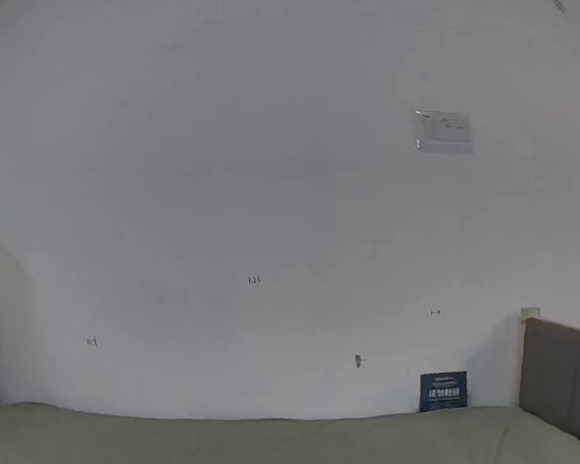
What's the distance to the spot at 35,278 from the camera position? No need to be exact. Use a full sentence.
From the lens, the spot at 35,278 is about 1.25 meters away.

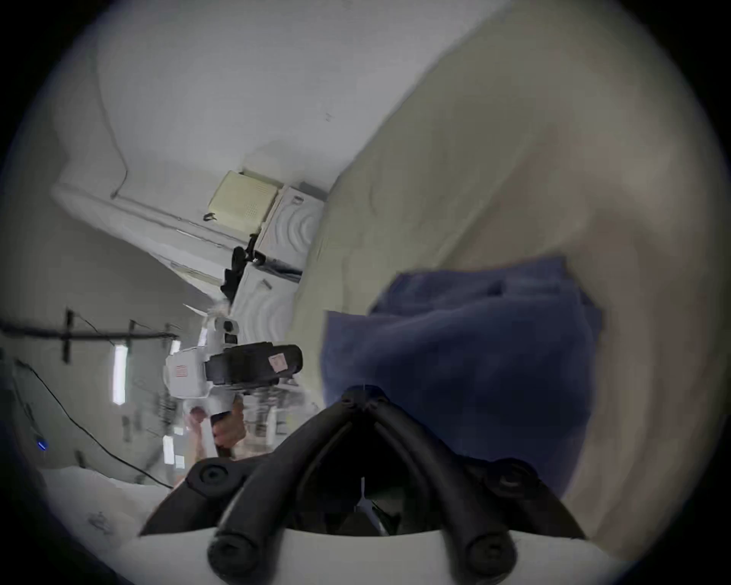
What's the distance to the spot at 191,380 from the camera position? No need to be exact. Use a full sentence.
From the lens, the spot at 191,380 is about 0.20 meters away.

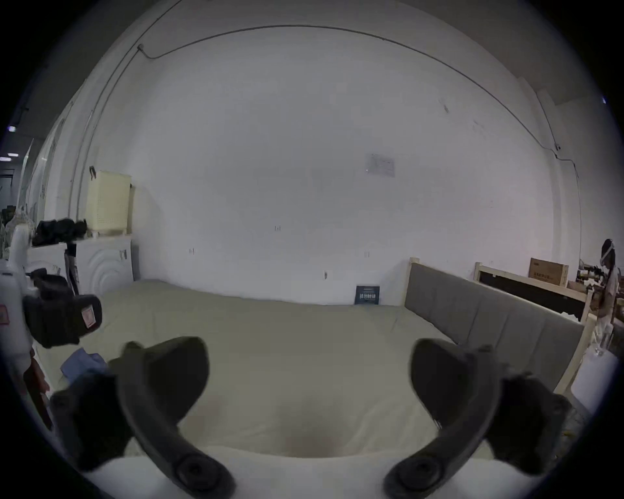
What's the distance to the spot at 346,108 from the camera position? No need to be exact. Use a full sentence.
From the lens, the spot at 346,108 is about 1.10 meters away.

